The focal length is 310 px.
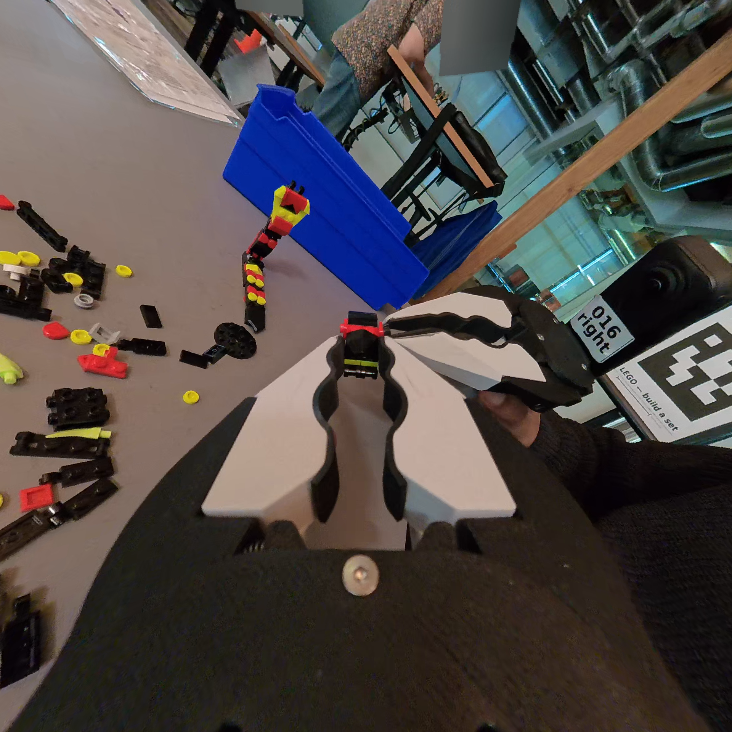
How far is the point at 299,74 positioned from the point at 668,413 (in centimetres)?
442.0

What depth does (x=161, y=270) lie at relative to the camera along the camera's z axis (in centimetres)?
22.0

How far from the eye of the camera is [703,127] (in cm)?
216.6

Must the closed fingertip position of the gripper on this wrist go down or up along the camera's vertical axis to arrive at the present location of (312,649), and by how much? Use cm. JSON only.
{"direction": "down", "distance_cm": 5.4}

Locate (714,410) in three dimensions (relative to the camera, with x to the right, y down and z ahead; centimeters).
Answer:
(69.9, 9.0, 61.6)

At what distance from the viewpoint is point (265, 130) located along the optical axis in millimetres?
329

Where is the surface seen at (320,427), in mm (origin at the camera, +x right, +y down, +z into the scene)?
(-12, 17, 83)

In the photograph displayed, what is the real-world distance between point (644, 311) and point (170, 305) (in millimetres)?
301

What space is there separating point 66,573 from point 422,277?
16.71 inches

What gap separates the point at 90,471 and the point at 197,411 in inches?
2.24

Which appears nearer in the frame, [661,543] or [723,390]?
[661,543]

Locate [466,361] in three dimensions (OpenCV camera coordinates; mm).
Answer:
(53, -2, 161)

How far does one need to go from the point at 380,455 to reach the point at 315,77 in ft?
12.801

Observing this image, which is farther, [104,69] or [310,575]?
[104,69]

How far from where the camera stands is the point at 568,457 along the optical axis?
12.60 inches

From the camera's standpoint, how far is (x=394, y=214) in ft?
1.881

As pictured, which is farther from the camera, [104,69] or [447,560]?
[104,69]

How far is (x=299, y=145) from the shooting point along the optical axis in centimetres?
33.6

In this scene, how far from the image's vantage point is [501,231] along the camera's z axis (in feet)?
8.245

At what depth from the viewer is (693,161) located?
2745mm

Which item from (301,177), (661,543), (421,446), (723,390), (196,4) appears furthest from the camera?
(196,4)

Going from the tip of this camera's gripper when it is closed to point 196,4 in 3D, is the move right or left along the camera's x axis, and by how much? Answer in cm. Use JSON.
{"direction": "left", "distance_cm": 192.7}

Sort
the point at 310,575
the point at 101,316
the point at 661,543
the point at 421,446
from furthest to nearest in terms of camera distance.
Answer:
the point at 661,543, the point at 101,316, the point at 421,446, the point at 310,575

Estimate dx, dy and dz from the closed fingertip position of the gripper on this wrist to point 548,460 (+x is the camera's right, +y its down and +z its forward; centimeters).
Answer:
(18.5, 11.0, 15.8)

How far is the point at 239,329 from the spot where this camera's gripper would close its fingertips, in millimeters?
131

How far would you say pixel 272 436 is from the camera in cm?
8.1

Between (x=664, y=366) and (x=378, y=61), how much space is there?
180.8 cm
